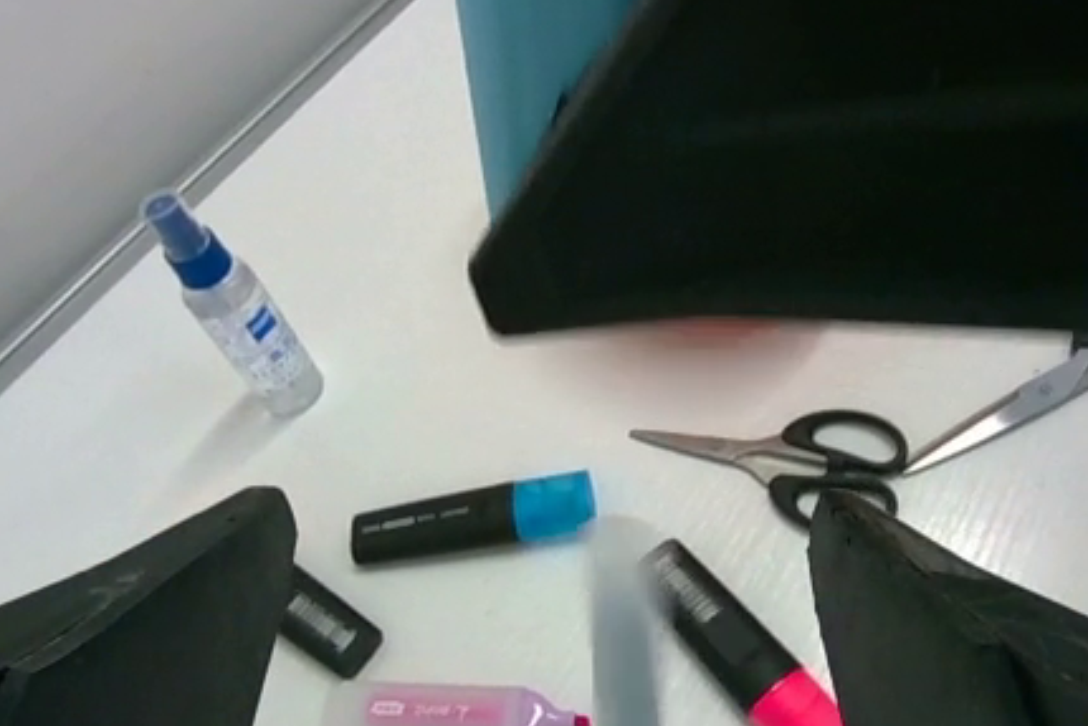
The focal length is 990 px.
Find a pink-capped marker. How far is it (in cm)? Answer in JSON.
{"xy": [479, 719], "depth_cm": 36.4}
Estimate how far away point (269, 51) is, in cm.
66.7
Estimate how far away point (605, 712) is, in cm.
36.9
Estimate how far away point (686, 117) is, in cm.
10.2
